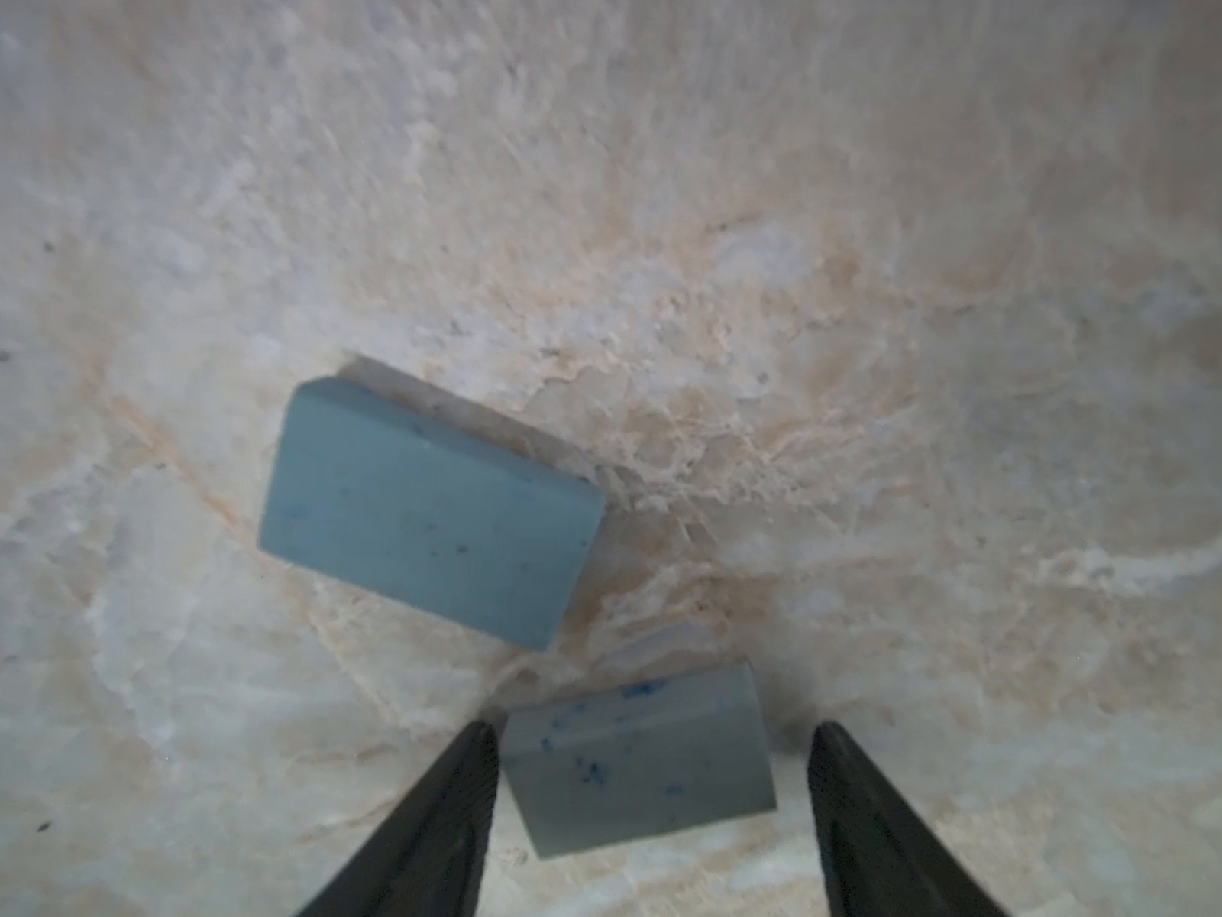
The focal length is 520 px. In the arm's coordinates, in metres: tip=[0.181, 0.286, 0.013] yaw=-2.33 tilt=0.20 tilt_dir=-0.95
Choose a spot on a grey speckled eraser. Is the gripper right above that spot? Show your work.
Grey speckled eraser: pixel (642, 759)
Where the gripper would land: (661, 752)
Gap right in the picture ≈ -0.003 m
Gap up in the picture ≈ 0.005 m
Picture right, in the arm's axes = (cos(yaw), sin(yaw)) = (cos(-2.33), sin(-2.33)) = (-0.688, -0.725)
Picture up, in the arm's axes = (-sin(yaw), cos(yaw)) = (0.725, -0.688)
Move = gap right * picture right + gap up * picture up = -0.003 * (-0.688, -0.725) + 0.005 * (0.725, -0.688) = (0.006, -0.001) m
Goal = tip + move = (0.181, 0.286) + (0.006, -0.001) = (0.187, 0.285) m
Distance to move = sqrt(0.006^2 + (-0.001)^2) = 0.006 m
Lined up (within 0.02 m)? 0.006 < 0.02, so yes
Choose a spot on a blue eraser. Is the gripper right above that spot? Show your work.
Blue eraser: pixel (403, 507)
Where the gripper would land: (661, 752)
Gap right in the picture ≈ -0.037 m
Gap up in the picture ≈ 0.048 m
Picture right, in the arm's axes = (cos(yaw), sin(yaw)) = (cos(-2.33), sin(-2.33)) = (-0.688, -0.725)
Picture up, in the arm's axes = (-sin(yaw), cos(yaw)) = (0.725, -0.688)
Move = gap right * picture right + gap up * picture up = -0.037 * (-0.688, -0.725) + 0.048 * (0.725, -0.688) = (0.060, -0.006) m
Goal = tip + move = (0.181, 0.286) + (0.060, -0.006) = (0.241, 0.280) m
Distance to move = sqrt(0.060^2 + (-0.006)^2) = 0.060 m
Lined up (within 0.02 m)? 0.060 >= 0.02, so no
